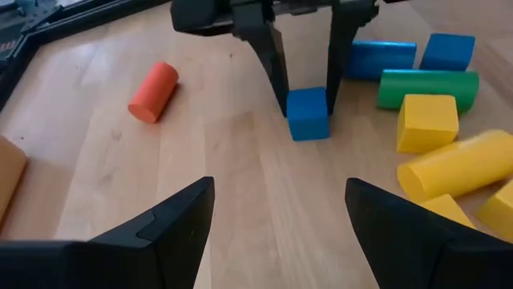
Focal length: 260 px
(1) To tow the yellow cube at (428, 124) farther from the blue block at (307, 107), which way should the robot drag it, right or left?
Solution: Right.
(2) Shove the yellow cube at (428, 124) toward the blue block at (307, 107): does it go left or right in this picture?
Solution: Left.
